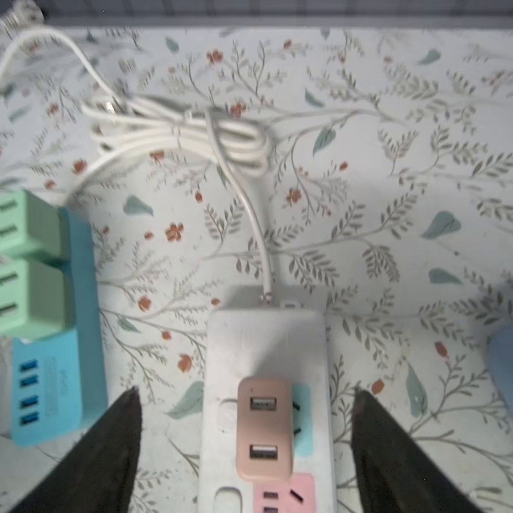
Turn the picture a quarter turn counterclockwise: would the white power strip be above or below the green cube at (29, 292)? above
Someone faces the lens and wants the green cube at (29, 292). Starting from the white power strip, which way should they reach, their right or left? right
